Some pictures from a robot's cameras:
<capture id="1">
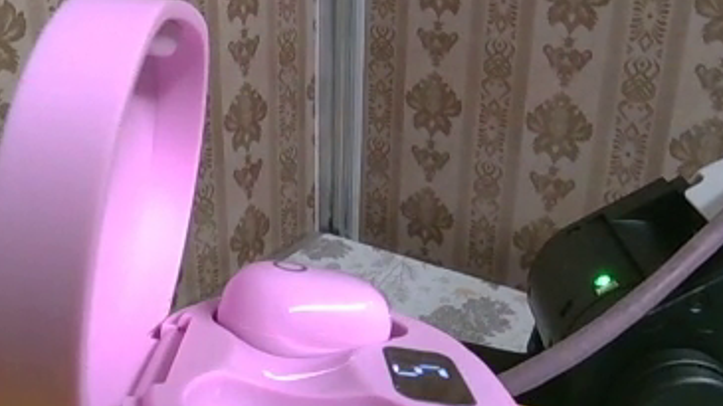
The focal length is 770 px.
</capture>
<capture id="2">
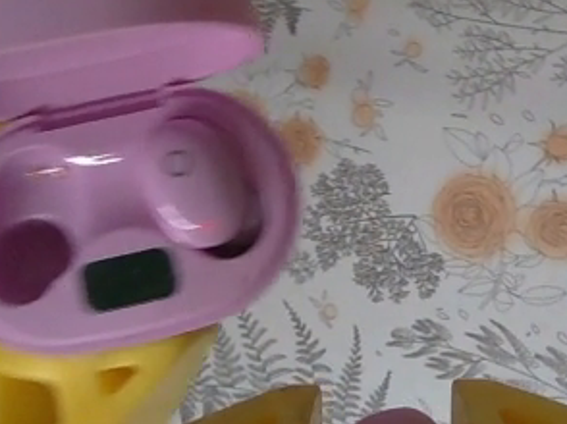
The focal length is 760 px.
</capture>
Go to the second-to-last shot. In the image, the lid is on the left.
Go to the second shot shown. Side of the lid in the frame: left.
